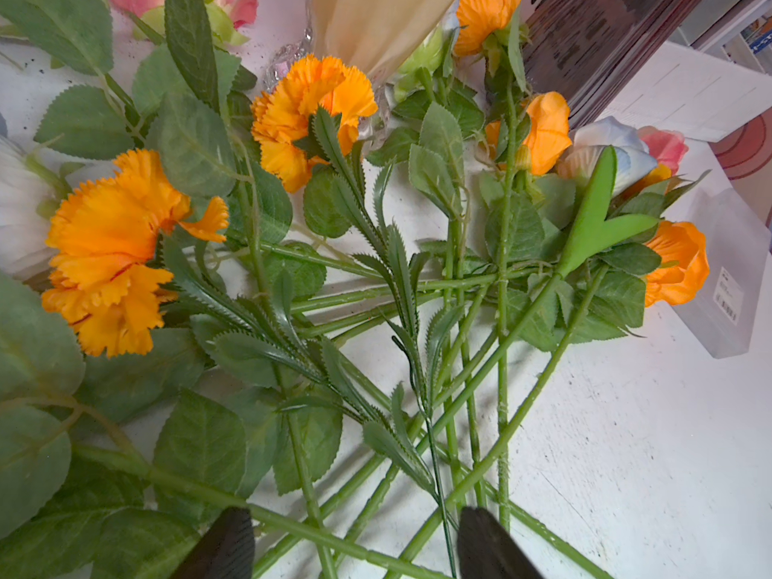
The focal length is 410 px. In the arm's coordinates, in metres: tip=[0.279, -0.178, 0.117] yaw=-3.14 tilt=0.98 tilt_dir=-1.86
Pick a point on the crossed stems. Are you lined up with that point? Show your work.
Crossed stems: at (335, 547)
Where the gripper would land if lowered vertically: (277, 524)
Gap right in the picture: about 0.025 m
Gap up in the picture: about -0.008 m
Picture right, in the arm's axes = (cos(yaw), sin(yaw)) = (cos(-3.14), sin(-3.14)) = (-1.000, -0.002)
Picture up, in the arm's axes = (-sin(yaw), cos(yaw)) = (0.002, -1.000)
Move = gap right * picture right + gap up * picture up = 0.025 * (-1.000, -0.002) + (-0.008) * (0.002, -1.000) = (-0.025, 0.008) m
Target = tip + move = (0.279, -0.178) + (-0.025, 0.008) = (0.254, -0.170) m
Distance to move = sqrt((-0.025)^2 + 0.008^2) = 0.026 m
Lined up (within 0.02 m)? 0.026 >= 0.02, so no
